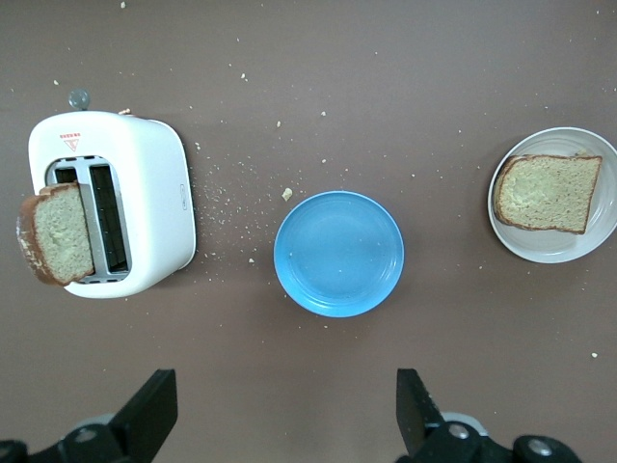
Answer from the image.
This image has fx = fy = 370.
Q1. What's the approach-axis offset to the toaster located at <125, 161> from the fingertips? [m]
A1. Approximately 0.269 meters.

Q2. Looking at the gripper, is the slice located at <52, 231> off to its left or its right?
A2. Left.

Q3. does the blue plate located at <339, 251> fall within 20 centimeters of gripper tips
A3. No.

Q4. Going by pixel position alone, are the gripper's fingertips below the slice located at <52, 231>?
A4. Yes.

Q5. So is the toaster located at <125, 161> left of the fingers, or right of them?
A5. Left.

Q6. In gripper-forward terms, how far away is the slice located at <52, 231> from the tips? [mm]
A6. Approximately 231 millimeters.

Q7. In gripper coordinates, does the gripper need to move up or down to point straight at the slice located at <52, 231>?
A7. Up.

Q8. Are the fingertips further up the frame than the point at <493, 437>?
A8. Yes.

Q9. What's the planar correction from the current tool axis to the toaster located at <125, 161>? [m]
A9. 0.201 meters to the left, then 0.123 meters up.

